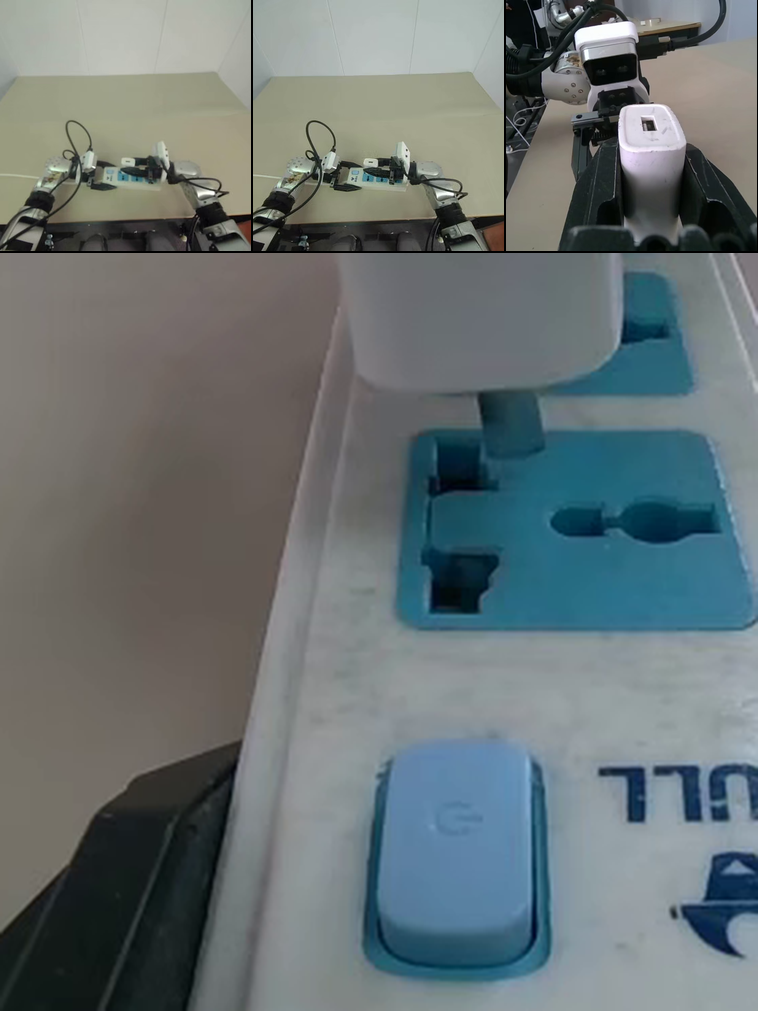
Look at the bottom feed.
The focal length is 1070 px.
**How distant is the socket near <575, 531> from the switch near <460, 850>? A rough figure will do.**
The estimated distance from the socket near <575, 531> to the switch near <460, 850> is 5 cm.

